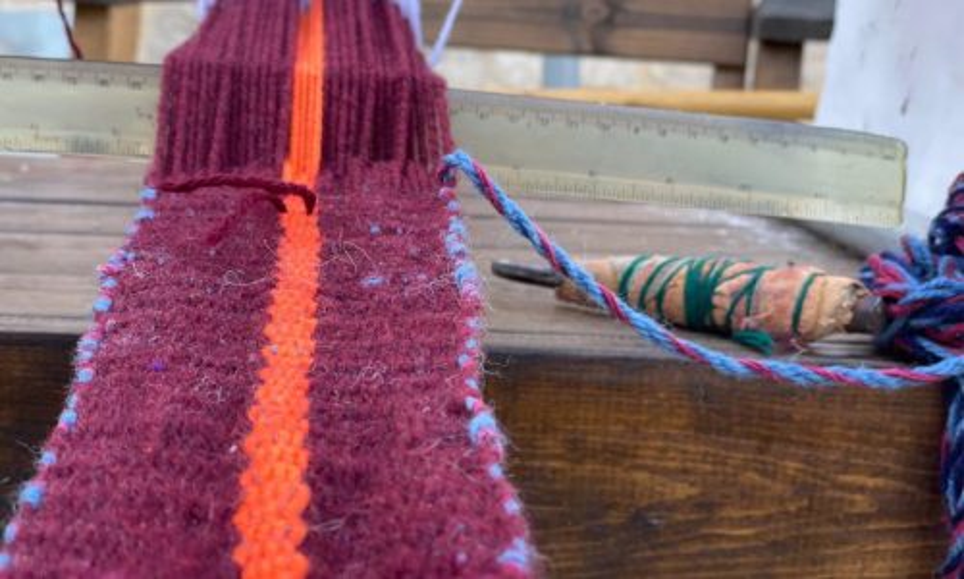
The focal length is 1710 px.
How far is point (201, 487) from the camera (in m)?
0.45
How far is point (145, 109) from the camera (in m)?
0.62
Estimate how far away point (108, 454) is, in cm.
45.4
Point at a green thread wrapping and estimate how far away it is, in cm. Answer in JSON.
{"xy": [706, 292], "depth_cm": 59.3}
